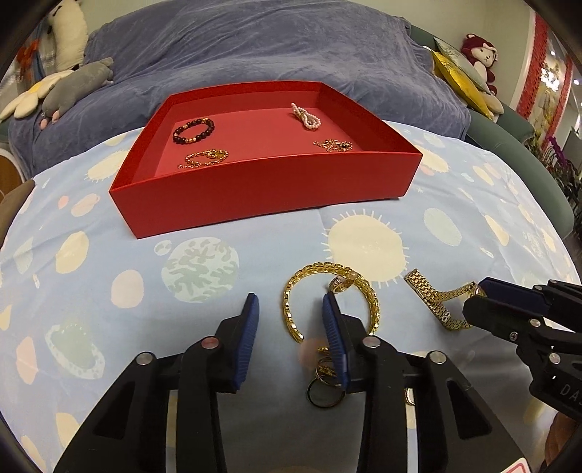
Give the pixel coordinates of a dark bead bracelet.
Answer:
(194, 131)

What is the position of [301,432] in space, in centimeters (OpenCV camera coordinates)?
(0.5, 9.4, 8.4)

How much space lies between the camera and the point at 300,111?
0.279 m

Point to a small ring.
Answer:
[341,284]

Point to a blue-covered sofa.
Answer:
(255, 51)

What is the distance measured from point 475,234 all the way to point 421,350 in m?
0.158

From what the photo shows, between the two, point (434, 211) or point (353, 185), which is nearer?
point (353, 185)

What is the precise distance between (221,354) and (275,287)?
6.4 centimetres

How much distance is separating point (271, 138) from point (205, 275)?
0.187 m

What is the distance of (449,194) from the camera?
21.9 cm

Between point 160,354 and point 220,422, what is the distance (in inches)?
1.96

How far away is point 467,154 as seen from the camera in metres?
0.325

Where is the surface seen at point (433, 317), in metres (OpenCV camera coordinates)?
(0.097, 0.050, 0.127)

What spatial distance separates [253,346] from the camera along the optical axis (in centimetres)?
11.1

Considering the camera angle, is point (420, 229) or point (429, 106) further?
point (429, 106)

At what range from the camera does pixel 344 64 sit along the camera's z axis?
28.55 inches

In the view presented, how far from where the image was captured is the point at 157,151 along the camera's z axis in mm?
203

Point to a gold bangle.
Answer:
(371,295)

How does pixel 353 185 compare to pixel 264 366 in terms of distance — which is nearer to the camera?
pixel 264 366

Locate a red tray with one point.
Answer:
[269, 193]

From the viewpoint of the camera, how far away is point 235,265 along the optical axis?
0.140m

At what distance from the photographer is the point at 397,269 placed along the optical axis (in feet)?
0.490
